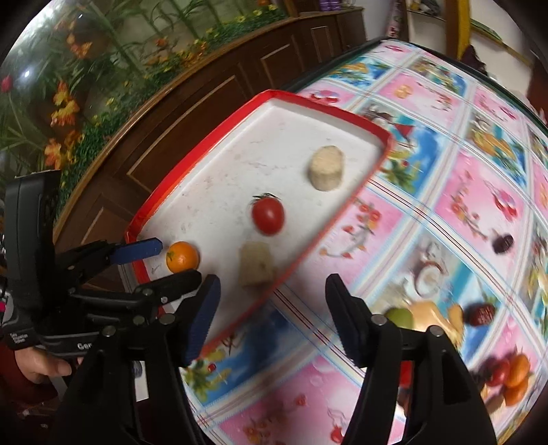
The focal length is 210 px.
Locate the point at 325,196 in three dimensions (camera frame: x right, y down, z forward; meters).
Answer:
(0.052, -0.029, 0.199)

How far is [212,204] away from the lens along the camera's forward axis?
23.8 centimetres

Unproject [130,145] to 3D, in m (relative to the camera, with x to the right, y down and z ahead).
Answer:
(-0.568, -0.324, 0.663)

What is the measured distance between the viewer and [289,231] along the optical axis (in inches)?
7.68

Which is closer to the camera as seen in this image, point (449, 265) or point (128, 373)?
point (128, 373)

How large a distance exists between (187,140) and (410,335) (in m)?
0.99

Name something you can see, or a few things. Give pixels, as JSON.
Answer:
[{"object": "shiny cloth", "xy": [480, 192]}]

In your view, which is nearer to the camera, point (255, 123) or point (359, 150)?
point (359, 150)

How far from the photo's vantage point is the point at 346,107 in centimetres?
24.9

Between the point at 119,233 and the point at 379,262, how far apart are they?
105.6 centimetres

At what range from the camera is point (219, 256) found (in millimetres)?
206

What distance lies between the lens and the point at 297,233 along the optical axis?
192 mm

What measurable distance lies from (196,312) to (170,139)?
910mm

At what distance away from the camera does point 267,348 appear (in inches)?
6.23

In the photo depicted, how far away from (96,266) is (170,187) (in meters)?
0.15

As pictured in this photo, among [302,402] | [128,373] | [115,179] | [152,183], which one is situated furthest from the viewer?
[152,183]

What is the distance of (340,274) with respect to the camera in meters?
0.17

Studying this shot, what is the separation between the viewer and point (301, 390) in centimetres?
13.4
